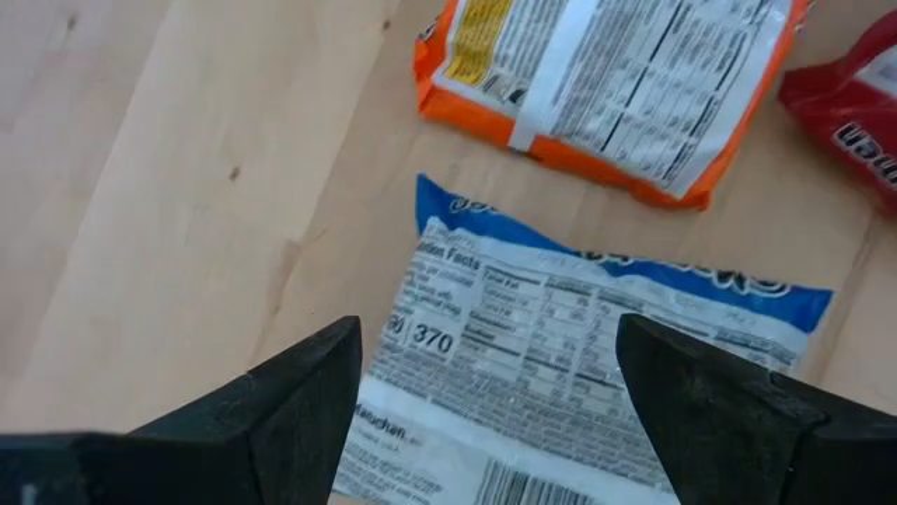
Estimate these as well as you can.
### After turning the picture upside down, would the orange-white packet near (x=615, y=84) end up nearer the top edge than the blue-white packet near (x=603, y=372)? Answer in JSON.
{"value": "no"}

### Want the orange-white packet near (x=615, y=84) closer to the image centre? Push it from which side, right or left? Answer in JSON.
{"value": "right"}

